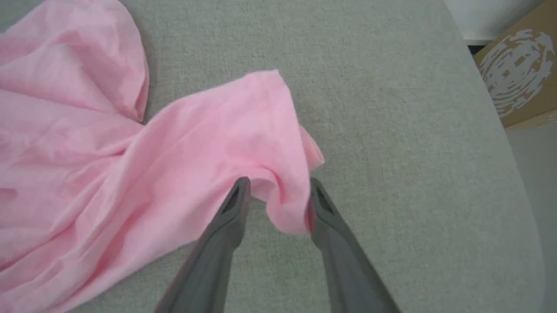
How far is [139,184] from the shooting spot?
0.13m

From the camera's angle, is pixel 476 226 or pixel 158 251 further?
pixel 476 226

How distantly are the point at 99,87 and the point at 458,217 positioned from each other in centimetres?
28.6

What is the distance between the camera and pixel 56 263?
11.3cm

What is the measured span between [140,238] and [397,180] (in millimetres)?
180

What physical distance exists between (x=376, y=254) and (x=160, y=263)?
14.6cm

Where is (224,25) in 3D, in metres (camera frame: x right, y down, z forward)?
(-0.046, -0.116, 0.190)

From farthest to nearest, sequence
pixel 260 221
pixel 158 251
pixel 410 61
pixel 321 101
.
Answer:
pixel 410 61 → pixel 321 101 → pixel 260 221 → pixel 158 251

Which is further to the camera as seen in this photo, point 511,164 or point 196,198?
point 511,164

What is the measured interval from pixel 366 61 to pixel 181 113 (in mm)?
165

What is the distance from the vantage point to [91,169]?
0.13 meters

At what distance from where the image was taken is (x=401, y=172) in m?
0.17

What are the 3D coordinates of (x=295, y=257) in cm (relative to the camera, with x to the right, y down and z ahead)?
(1.3, 7.0, 14.6)

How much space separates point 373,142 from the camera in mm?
171

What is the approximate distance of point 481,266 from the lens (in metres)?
0.16

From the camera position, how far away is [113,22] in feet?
0.52

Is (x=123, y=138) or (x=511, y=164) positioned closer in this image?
(x=123, y=138)

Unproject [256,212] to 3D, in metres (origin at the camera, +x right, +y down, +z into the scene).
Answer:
(-0.014, 0.041, 0.153)

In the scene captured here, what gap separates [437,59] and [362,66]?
8.6 centimetres

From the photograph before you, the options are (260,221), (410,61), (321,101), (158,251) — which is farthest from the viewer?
(410,61)

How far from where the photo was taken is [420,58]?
0.20 m

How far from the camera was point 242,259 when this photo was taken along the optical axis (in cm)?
14.4

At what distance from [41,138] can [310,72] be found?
190 millimetres
